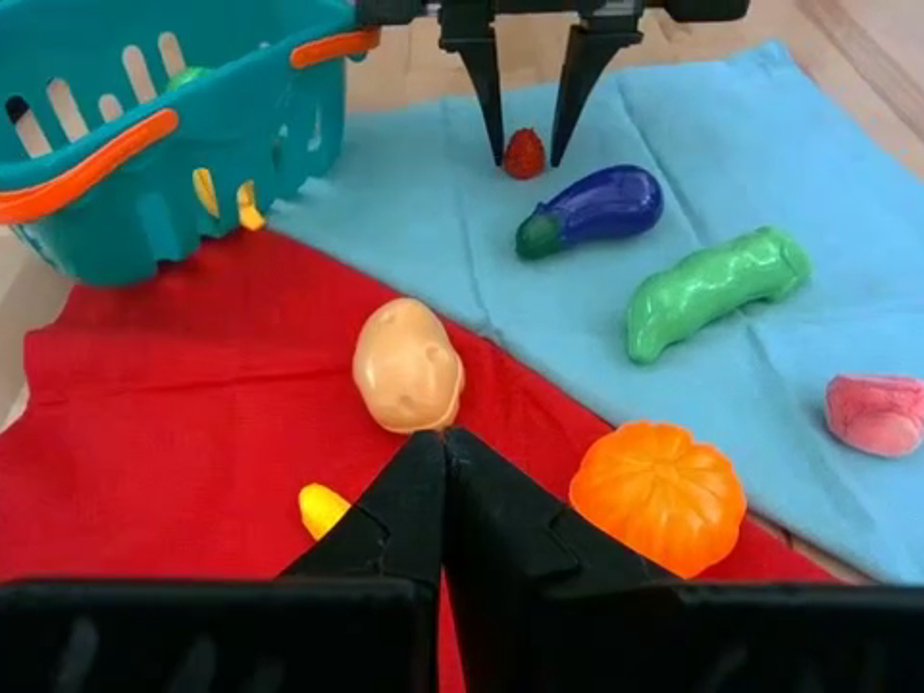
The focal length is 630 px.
The real-world width of the green cucumber is close to 3.0 centimetres.
Taking its longest dimension, the green cucumber measures about 8.0 centimetres.
The scene depth at the green cucumber is 25.2 centimetres.
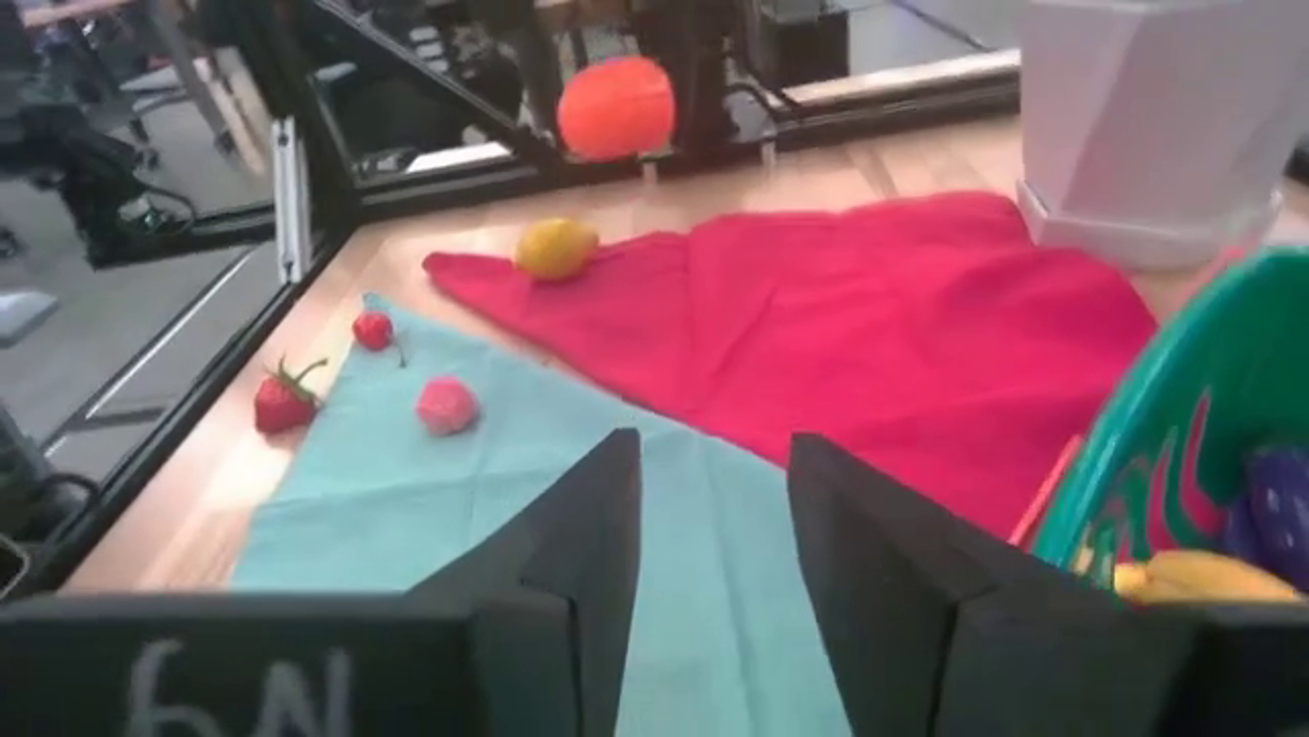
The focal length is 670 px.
The real-world width of the lemon is close to 5.4 centimetres.
The scene depth at the lemon is 46.1 centimetres.
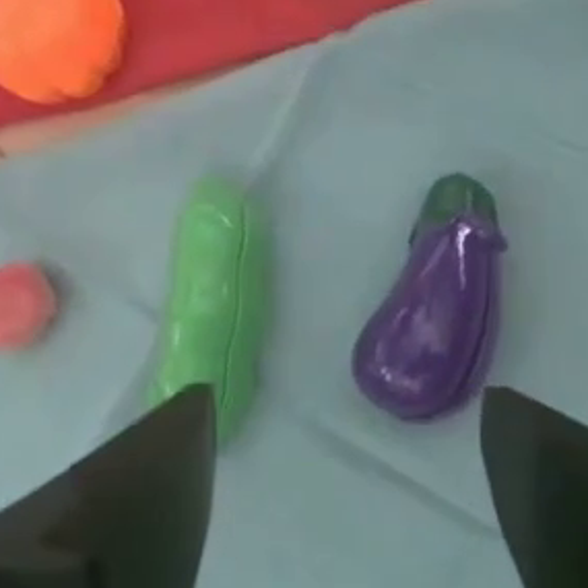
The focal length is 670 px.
The real-world width of the purple eggplant is close to 3.1 centimetres.
The scene depth at the green cucumber is 20.2 centimetres.
